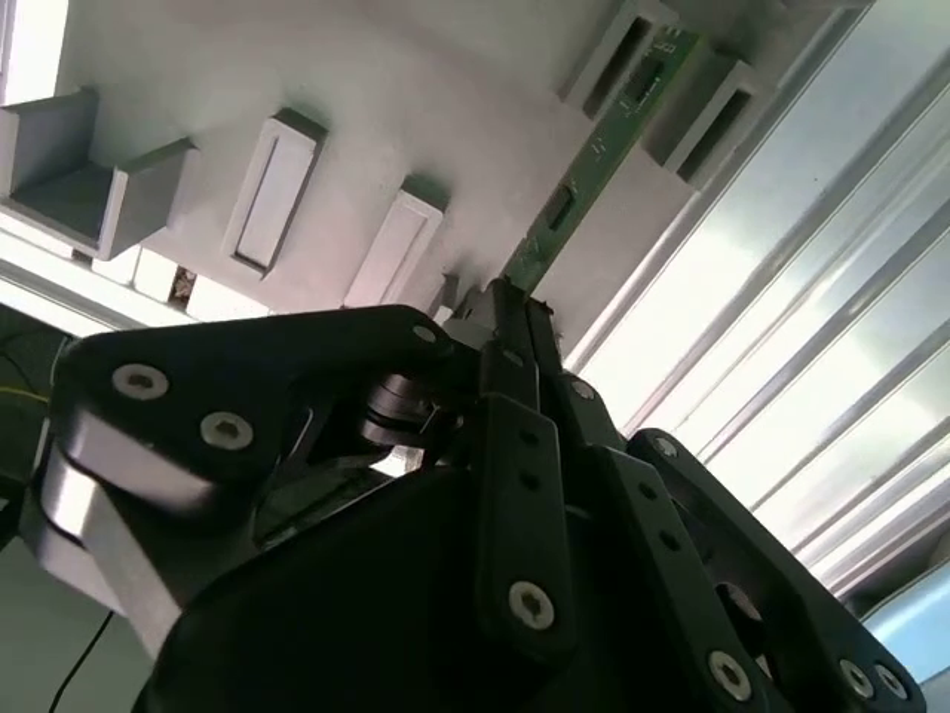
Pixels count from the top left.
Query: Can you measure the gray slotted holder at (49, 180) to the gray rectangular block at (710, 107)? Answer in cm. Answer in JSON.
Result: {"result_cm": 21.1}
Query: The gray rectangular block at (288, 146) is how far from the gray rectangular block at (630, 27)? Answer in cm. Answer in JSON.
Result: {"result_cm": 11.1}
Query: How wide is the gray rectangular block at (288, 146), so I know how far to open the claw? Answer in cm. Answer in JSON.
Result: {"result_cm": 1.8}
